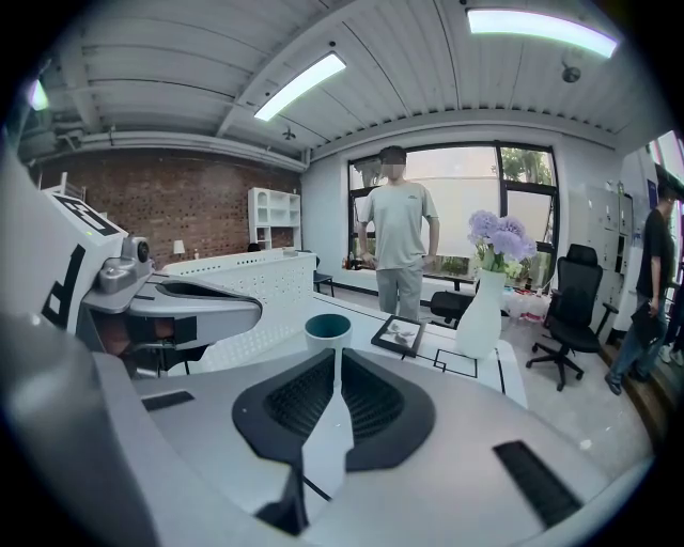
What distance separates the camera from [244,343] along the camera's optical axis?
28.7 centimetres

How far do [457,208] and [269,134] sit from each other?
10.867 ft

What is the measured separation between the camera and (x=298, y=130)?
7.153 ft

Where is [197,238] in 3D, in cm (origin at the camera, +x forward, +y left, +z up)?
(196.4, 222.1, 49.3)

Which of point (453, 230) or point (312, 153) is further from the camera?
point (312, 153)

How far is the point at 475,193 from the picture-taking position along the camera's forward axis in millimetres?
1846

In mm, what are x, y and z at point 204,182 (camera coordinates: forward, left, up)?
(1877, 2145, 1388)

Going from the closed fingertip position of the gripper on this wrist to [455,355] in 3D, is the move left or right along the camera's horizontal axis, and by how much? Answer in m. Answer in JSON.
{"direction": "right", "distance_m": 0.274}

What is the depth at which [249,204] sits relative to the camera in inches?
98.17

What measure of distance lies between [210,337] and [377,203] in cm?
128.1

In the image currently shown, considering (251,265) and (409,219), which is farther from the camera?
(409,219)

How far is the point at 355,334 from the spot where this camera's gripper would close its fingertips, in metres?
0.343

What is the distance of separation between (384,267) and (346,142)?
258.7cm

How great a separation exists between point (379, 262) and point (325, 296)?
26.47 inches

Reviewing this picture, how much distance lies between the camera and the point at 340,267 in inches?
124.69

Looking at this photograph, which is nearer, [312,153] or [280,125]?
[280,125]

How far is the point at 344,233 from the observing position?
3101 millimetres

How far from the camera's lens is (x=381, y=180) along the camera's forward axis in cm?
266.4

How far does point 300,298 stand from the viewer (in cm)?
39.7

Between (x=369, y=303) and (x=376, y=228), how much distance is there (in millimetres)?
1552

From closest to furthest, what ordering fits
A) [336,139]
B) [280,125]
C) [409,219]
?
[409,219] < [280,125] < [336,139]

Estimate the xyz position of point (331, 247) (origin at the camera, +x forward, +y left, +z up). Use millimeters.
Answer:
(3191, 202, 470)

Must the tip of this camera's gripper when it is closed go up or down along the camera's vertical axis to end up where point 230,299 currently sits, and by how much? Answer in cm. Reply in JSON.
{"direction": "up", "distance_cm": 2.9}

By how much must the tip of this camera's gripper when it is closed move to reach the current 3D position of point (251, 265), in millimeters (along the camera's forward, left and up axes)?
(170, 160, 63)

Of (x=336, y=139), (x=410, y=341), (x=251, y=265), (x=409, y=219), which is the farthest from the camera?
(x=336, y=139)

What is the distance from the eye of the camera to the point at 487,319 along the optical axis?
266 millimetres

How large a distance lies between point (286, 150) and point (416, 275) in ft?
11.386
